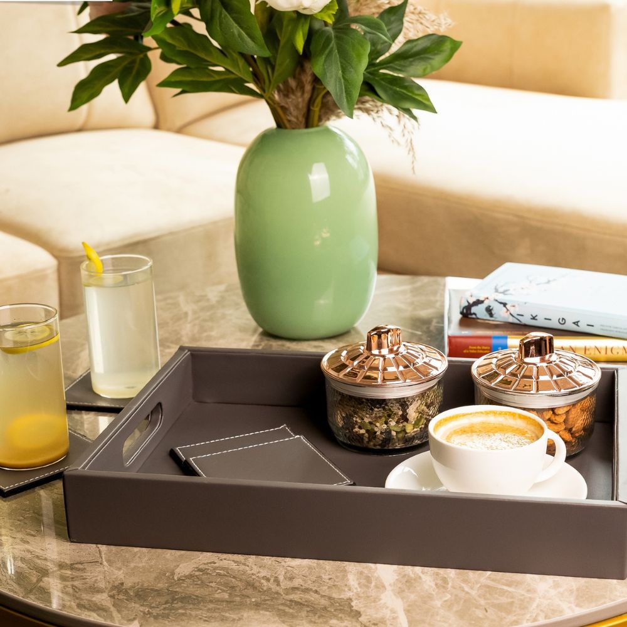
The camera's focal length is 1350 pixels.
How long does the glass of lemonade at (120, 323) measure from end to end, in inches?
Around 5.0 inches long.
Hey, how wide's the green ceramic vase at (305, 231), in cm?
About 13.6 centimetres across.
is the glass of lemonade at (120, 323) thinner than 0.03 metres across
no
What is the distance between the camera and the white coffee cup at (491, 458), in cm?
Depth: 93.3 centimetres.
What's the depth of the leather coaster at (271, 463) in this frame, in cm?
About 104.8 centimetres.
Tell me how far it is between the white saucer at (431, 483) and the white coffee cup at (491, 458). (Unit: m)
The distance is about 0.087 metres.
